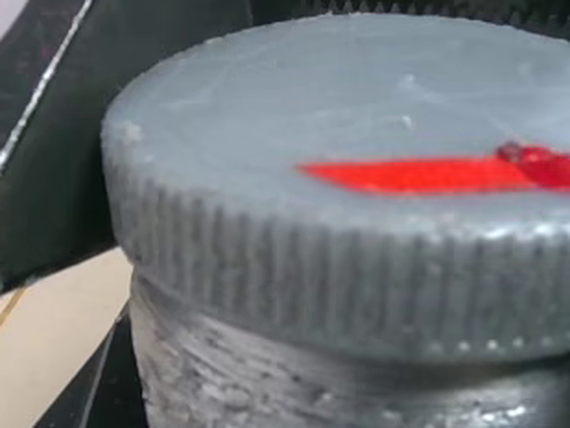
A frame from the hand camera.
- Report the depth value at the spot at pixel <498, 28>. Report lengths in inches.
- 2.8 inches.
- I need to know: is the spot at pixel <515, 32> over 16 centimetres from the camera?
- No.
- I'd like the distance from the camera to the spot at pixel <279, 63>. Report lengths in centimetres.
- 6.3 centimetres.
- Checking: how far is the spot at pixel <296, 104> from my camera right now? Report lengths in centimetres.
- 5.9 centimetres.
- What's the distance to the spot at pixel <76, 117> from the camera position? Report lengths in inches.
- 2.4 inches.
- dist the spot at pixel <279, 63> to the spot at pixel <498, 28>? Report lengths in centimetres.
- 2.3 centimetres.
